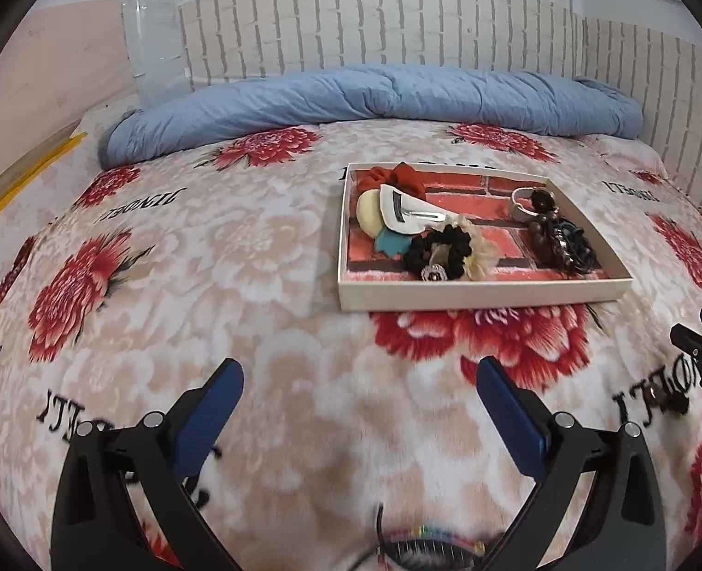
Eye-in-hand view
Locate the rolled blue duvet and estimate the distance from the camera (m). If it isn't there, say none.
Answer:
x=367, y=96, 0.63 m
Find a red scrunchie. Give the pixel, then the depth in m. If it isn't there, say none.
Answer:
x=400, y=175, 0.31 m
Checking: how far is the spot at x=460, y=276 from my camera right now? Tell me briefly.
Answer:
Approximately 0.24 m.
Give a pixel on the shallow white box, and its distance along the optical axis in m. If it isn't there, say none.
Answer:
x=478, y=301, 0.22 m
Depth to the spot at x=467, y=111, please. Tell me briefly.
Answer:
Roughly 0.63 m.
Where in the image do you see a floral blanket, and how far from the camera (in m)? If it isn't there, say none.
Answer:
x=248, y=264, 0.29 m
